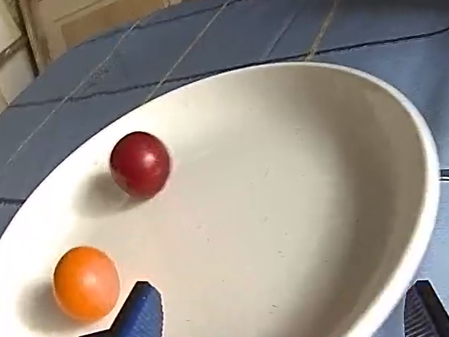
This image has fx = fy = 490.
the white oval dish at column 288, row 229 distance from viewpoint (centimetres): 24.5
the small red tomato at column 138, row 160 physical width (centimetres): 3.9
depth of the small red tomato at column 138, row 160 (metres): 0.289
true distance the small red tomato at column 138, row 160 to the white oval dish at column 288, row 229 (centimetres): 10.7
